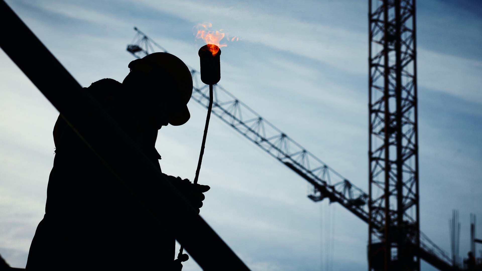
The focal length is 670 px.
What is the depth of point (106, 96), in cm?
256.7
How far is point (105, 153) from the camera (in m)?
1.629
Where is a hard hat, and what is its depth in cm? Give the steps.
Location: (174, 83)
Edge pixels: (154, 52), (190, 116)
Size in the image = √((190 - 154)² + (116 - 52)²) = 73 px
Actual size ≈ 29.3 cm
Distance = focal length · actual size / size in the image = 670 · 29.3 / 73 = 268.9 cm
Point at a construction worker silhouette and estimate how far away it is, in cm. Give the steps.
Location: (99, 195)
Edge pixels: (78, 268), (165, 52)
Size in the image = √((165 - 78)² + (268 - 52)²) = 233 px
Actual size ≈ 80.7 cm
Distance = focal length · actual size / size in the image = 670 · 80.7 / 233 = 232.1 cm
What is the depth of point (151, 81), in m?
2.632
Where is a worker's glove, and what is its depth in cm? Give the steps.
Location: (190, 191)
Edge pixels: (168, 176), (203, 200)
Size in the image = √((203 - 168)² + (200 - 176)²) = 42 px
Actual size ≈ 16.1 cm
Distance = focal length · actual size / size in the image = 670 · 16.1 / 42 = 256.8 cm
